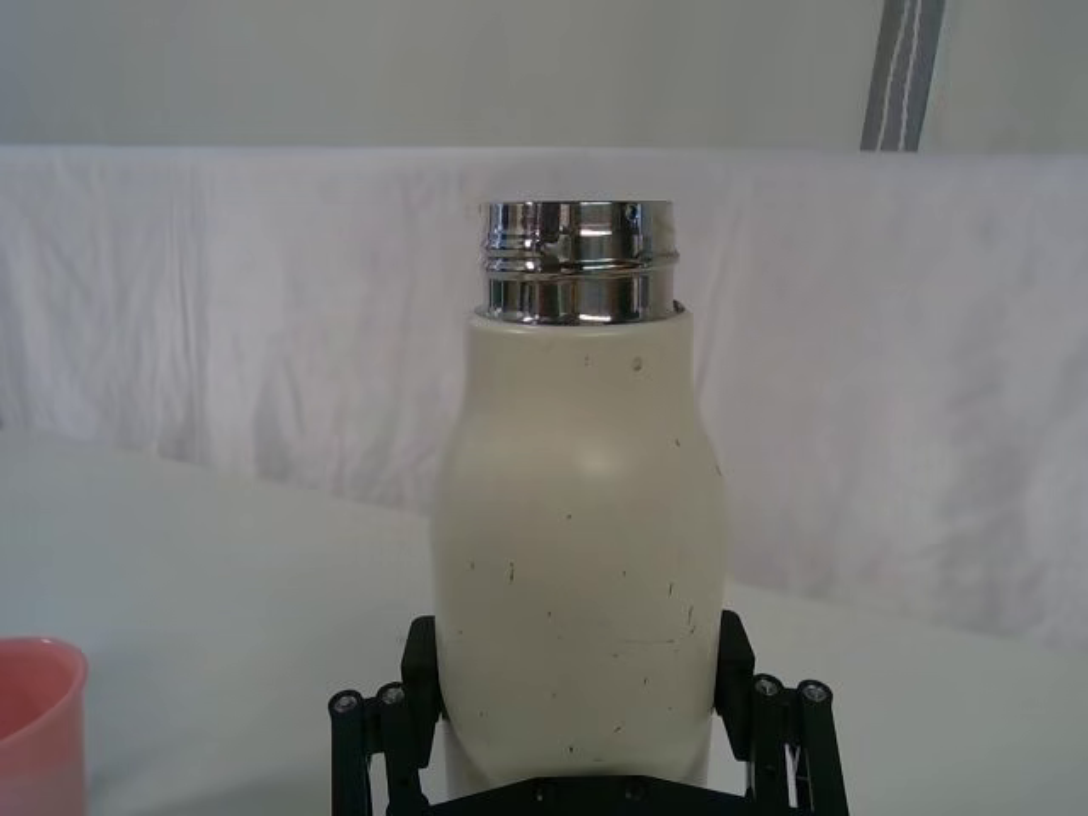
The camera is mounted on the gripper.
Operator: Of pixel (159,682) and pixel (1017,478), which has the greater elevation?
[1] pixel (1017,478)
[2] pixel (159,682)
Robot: 1
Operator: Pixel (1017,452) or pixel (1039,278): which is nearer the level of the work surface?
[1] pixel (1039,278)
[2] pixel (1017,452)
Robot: 2
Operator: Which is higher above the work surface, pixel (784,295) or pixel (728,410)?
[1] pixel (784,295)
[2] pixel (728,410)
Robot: 1
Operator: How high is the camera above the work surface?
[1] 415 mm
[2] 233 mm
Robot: 2
